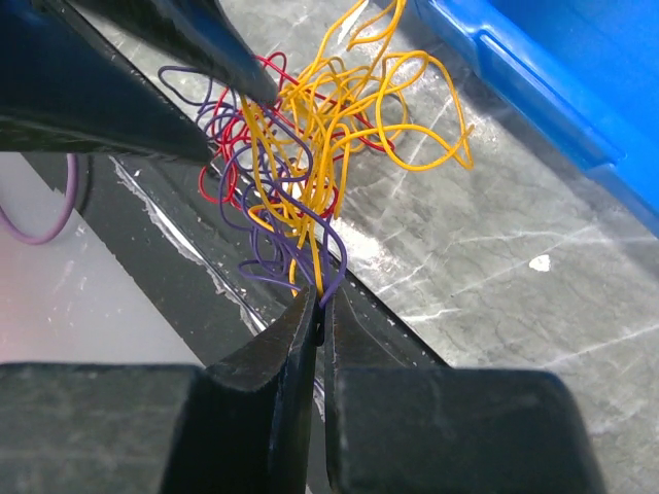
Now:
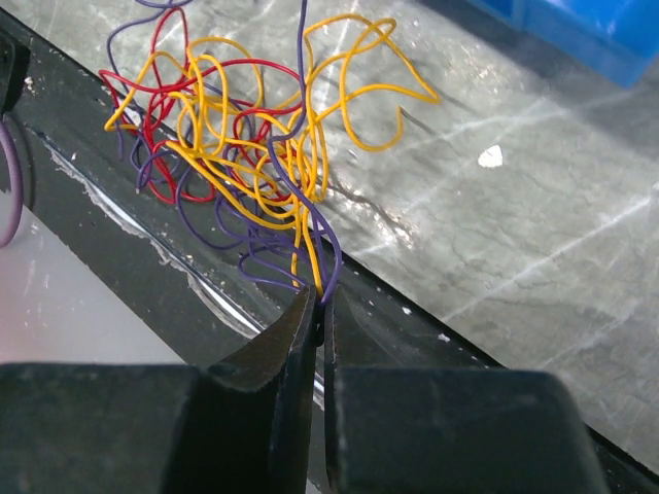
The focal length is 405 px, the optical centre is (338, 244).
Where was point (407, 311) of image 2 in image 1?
hidden
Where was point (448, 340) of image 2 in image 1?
hidden
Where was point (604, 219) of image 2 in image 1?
[626, 332]
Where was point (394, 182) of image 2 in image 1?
[453, 266]
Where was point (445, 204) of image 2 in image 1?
[495, 293]
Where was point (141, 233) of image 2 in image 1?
[198, 260]
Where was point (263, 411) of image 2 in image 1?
on the gripper
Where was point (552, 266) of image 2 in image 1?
[578, 361]
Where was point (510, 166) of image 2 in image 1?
[555, 274]
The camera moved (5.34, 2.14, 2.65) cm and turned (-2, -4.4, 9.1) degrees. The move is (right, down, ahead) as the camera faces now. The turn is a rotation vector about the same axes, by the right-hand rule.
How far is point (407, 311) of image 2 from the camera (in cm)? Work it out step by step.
Match in image 1: hidden, so can't triangulate
Estimated depth: about 19.1 cm
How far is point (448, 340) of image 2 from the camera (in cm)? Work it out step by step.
Match in image 1: hidden, so can't triangulate
Estimated depth: about 18.4 cm
